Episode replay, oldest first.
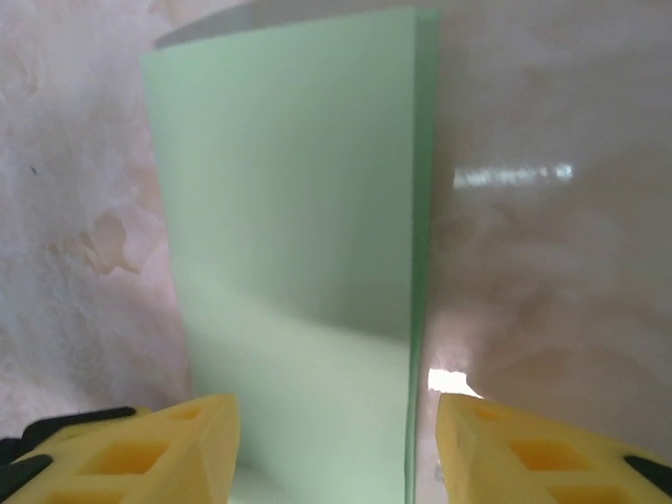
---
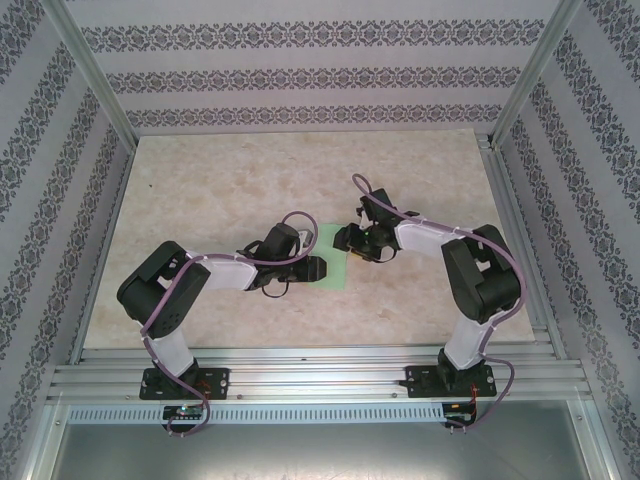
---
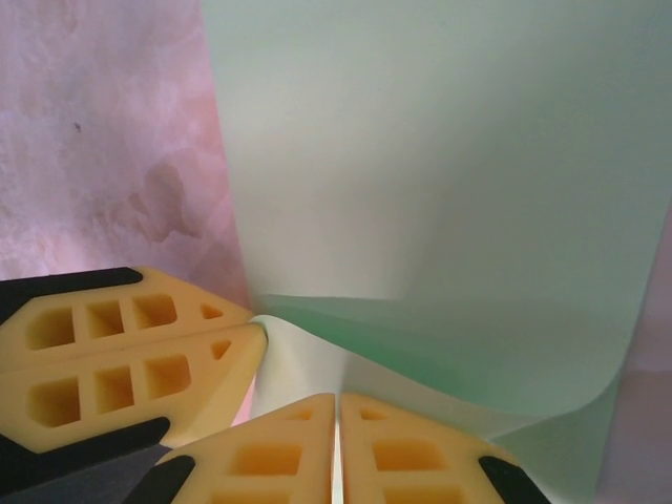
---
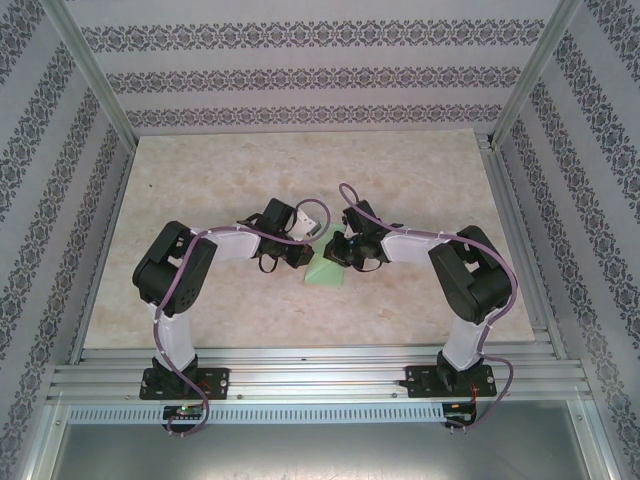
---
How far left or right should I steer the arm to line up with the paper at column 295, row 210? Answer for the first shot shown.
Maybe 12mm to the left.
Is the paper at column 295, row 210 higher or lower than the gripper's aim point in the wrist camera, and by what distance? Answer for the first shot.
Go 34mm up.
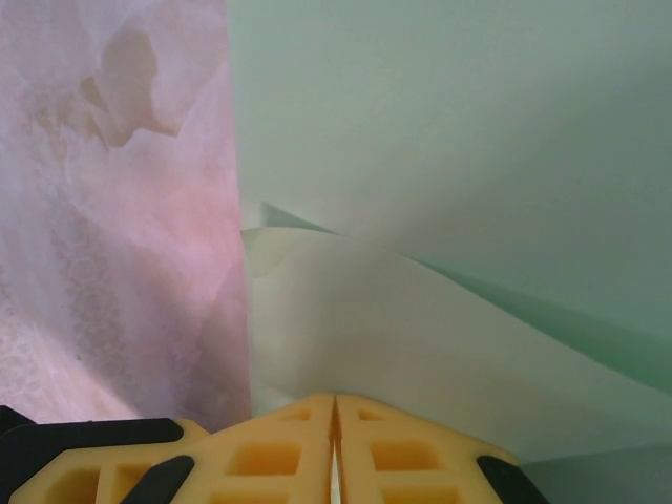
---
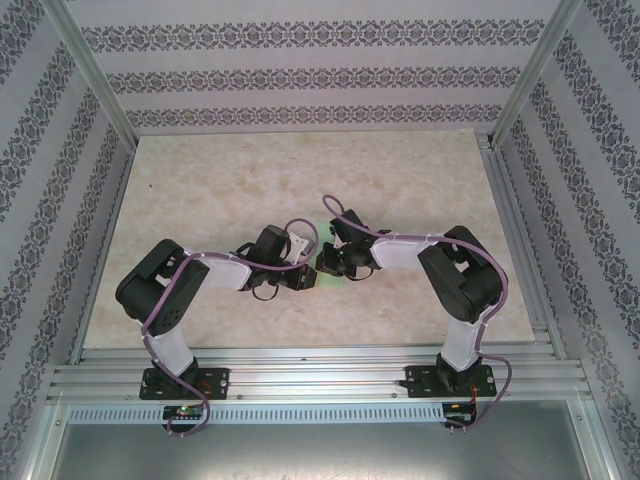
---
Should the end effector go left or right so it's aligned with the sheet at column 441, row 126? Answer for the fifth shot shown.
Right.
